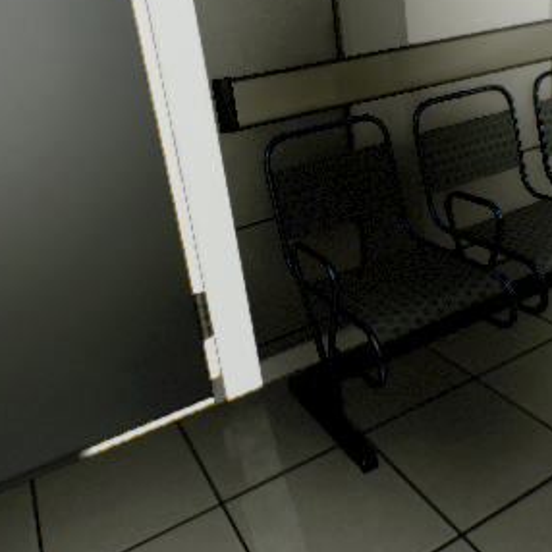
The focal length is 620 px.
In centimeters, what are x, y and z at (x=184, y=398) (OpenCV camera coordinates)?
(-33, 43, 240)

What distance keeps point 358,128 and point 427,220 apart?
22.8 inches

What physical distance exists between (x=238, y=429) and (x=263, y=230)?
71 centimetres

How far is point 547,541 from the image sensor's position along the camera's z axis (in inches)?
65.8

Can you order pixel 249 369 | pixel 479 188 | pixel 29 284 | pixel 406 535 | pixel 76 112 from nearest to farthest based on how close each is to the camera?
1. pixel 406 535
2. pixel 76 112
3. pixel 29 284
4. pixel 249 369
5. pixel 479 188

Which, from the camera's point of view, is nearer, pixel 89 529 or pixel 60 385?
pixel 89 529

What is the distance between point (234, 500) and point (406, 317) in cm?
76

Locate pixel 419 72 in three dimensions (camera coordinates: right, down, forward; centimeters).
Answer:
(57, -81, 233)

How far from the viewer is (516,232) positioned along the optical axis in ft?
7.52

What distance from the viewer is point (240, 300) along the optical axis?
235 cm

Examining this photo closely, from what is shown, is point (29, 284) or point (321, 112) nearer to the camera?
point (29, 284)

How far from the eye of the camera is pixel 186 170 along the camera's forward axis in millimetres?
2097

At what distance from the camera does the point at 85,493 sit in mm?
2153

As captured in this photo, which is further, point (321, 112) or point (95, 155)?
point (321, 112)

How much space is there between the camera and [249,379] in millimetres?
2482

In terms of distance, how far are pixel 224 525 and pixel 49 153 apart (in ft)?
4.01

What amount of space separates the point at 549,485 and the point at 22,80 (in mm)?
1931

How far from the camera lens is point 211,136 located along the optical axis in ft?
6.86

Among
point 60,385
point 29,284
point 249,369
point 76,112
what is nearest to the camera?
point 76,112

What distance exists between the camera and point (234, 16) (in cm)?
201

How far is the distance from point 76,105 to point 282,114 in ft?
2.26

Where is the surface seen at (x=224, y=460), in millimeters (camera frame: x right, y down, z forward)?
(-160, 588, 2170)

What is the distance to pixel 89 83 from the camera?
189 centimetres
